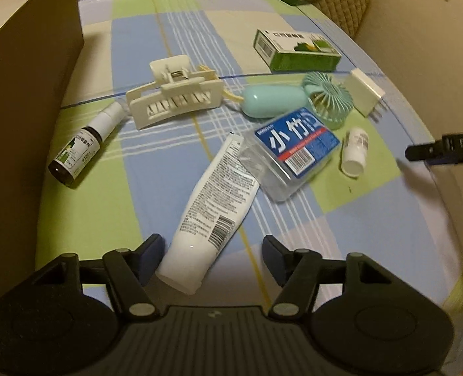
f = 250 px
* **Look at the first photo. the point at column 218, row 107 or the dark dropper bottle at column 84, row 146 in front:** the dark dropper bottle at column 84, row 146
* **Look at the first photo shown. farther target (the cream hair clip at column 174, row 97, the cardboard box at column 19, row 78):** the cream hair clip
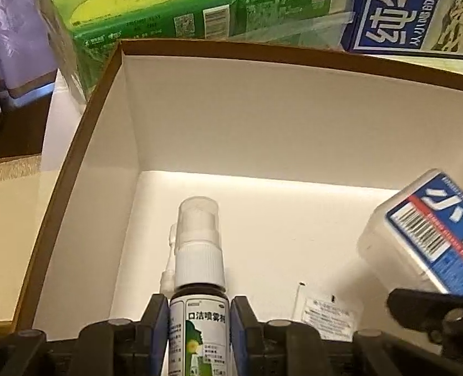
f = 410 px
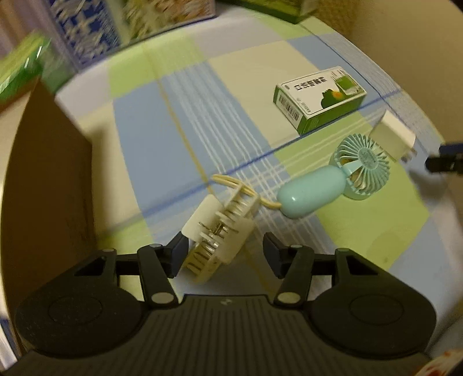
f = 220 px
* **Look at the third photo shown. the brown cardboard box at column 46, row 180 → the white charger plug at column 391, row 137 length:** 0.34 m
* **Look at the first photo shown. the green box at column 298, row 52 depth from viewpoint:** 0.26 m
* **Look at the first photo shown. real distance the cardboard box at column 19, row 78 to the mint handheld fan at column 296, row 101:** 0.24 m
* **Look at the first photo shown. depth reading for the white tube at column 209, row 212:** 0.16 m
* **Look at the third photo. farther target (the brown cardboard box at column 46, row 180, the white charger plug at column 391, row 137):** the white charger plug
